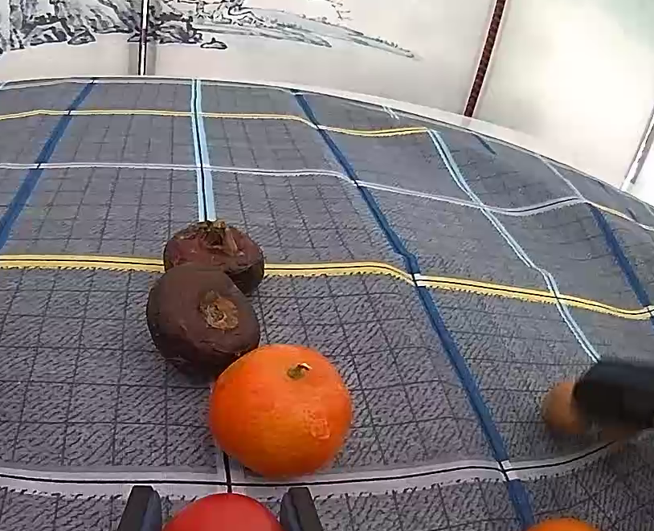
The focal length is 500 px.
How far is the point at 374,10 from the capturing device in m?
0.637

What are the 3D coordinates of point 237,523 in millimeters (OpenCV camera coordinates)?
(-17, 52, 90)

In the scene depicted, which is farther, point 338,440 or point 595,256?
point 595,256

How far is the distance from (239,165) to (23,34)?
43.1 cm

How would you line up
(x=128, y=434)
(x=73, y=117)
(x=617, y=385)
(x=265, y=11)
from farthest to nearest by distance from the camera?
(x=265, y=11), (x=73, y=117), (x=617, y=385), (x=128, y=434)

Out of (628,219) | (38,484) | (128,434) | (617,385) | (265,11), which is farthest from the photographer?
(265,11)

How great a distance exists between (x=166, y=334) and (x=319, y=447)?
6.0 centimetres

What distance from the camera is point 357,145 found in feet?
1.322

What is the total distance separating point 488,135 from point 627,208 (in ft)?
0.684

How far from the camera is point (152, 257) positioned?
0.214 metres

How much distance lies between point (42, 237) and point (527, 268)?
0.280 metres

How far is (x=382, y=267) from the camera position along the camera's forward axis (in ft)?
0.819

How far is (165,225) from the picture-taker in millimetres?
238

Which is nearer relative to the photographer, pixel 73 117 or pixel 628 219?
pixel 73 117

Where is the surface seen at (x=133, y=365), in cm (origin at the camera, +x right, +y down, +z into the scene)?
(-6.7, 3.4, 16.1)

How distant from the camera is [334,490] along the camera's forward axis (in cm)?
14.0

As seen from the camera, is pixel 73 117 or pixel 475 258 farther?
pixel 73 117

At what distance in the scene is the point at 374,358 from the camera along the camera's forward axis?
7.65 inches

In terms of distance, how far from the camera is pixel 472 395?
19.2 cm

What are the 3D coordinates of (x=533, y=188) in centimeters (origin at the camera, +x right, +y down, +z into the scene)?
(17.5, -7.1, 39.1)

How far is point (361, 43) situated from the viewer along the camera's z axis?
661 millimetres

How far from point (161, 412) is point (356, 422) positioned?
6.7 centimetres

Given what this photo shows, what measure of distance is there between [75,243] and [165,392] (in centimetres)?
10.0
